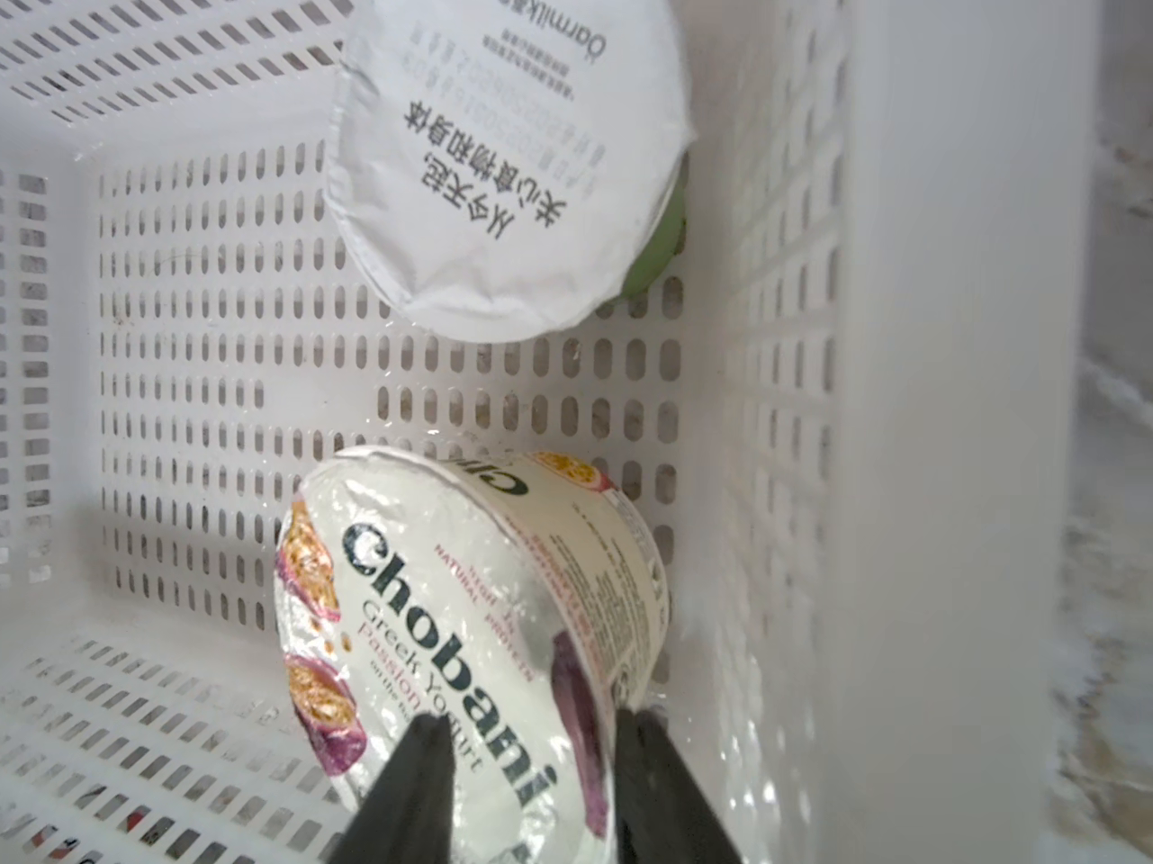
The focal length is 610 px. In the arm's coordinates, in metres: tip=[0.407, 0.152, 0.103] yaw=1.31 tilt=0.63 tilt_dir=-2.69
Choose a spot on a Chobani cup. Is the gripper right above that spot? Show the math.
Chobani cup: at (468, 583)
Where the gripper would land: (568, 711)
Offset right in the picture ≈ -0.020 m
Offset up in the picture ≈ 0.018 m
Picture right, in the arm's axes = (cos(yaw), sin(yaw)) = (cos(1.31), sin(1.31)) = (0.258, 0.966)
Picture up, in the arm's axes = (-sin(yaw), cos(yaw)) = (-0.966, 0.258)
Move = offset right × picture right + offset up × picture up = -0.020 × (0.258, 0.966) + 0.018 × (-0.966, 0.258) = (-0.023, -0.015) m
New position = tip + move = (0.407, 0.152) + (-0.023, -0.015) = (0.384, 0.137) m
Distance to move = √((-0.023)² + (-0.015)²) = 0.027 m
Lined up (within 0.02 m)? 0.027 ≥ 0.02, so no
